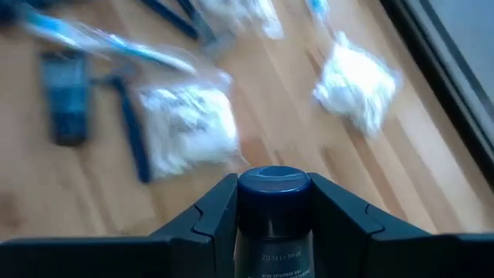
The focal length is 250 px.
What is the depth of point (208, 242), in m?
0.055
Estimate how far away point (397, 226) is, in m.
0.062
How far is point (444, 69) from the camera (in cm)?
31.2
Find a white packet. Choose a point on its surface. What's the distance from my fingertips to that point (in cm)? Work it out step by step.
Where the fingertips would meet: at (276, 180), depth ≈ 10.9 cm
White packet: at (359, 84), depth ≈ 27.8 cm
Ahead = object depth − fingertip depth = 27.8 − 10.9 = 16.9 cm
Right of the fingertips ≈ 10.9 cm
Down from the fingertips ≈ -7.9 cm
Distance = √(ahead² + right² + down²) = √(16.9² + 10.9² + (-7.9)²) = 21.6 cm
